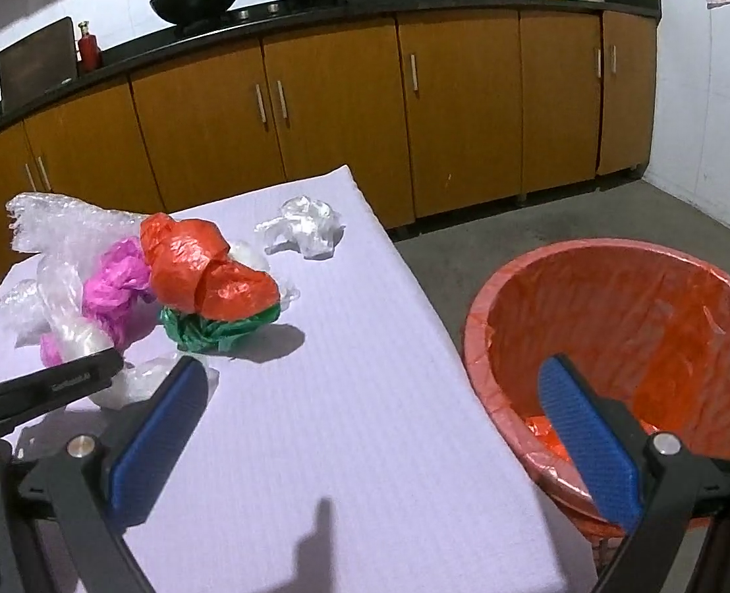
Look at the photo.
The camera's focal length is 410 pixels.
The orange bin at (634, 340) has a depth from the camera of three hundred fifty-six millimetres.
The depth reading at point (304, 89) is nine hundred eighty-one millimetres.
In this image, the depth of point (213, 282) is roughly two hundred forty millimetres.
